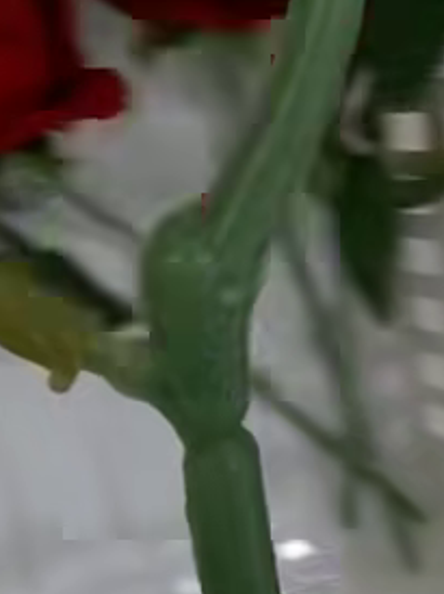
(1) Length of the straight line joining point (254, 50) and point (154, 11)? [mm]
Solution: 65 mm
(2) Estimate, in the real 3D scene, the distance from point (250, 76) to point (343, 462). [mm]
Solution: 169 mm
(3) How much farther away does point (384, 456) sit than point (154, 11)? [mm]
Solution: 98 mm
(4) Tell me the distance from the camera to point (250, 76). [mm]
Solution: 344 mm
(5) How far is it from point (20, 259) over to point (384, 456)? [mm]
Solution: 182 mm
